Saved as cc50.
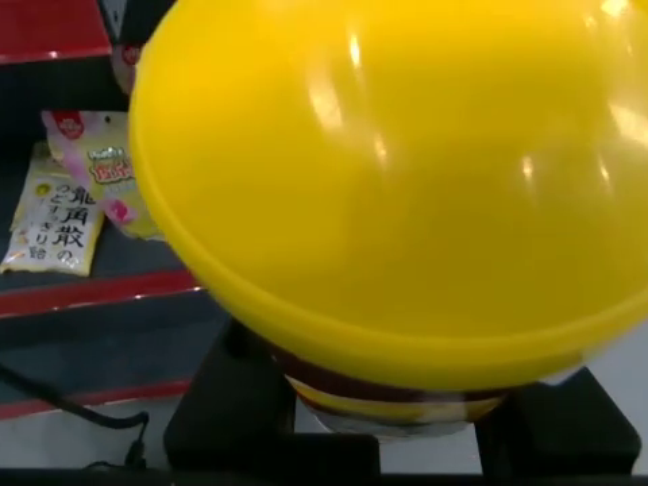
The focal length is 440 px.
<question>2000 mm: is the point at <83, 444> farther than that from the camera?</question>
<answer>No</answer>
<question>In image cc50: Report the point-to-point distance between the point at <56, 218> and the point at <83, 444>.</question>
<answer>588 mm</answer>
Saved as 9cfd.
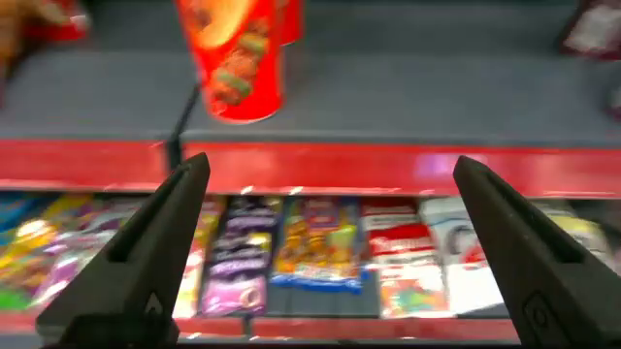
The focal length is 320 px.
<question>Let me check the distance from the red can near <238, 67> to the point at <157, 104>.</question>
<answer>98 mm</answer>
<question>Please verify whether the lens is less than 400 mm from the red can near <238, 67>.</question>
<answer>Yes</answer>
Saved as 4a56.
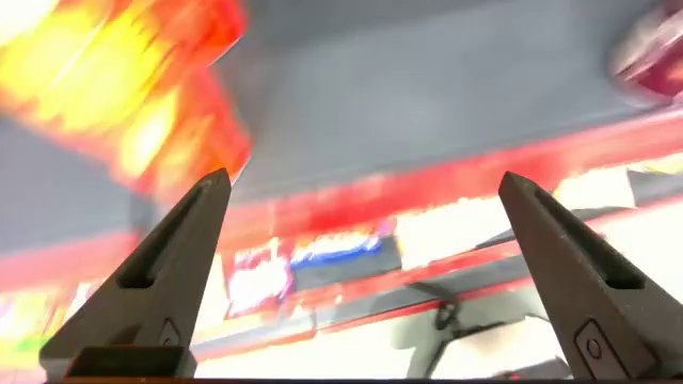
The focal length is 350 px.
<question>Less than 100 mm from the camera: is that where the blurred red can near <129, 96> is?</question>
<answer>No</answer>
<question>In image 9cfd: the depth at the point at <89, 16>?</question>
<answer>395 mm</answer>
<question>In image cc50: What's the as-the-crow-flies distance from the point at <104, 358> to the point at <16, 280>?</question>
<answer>390 mm</answer>
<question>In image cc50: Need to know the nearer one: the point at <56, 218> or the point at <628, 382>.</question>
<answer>The point at <56, 218></answer>
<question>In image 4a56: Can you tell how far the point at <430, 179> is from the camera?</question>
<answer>253 mm</answer>
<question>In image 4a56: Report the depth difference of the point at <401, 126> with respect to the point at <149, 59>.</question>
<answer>107 mm</answer>
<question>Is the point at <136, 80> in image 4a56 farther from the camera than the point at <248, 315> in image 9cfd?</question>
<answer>No</answer>
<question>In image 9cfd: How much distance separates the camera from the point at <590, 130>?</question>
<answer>255 mm</answer>
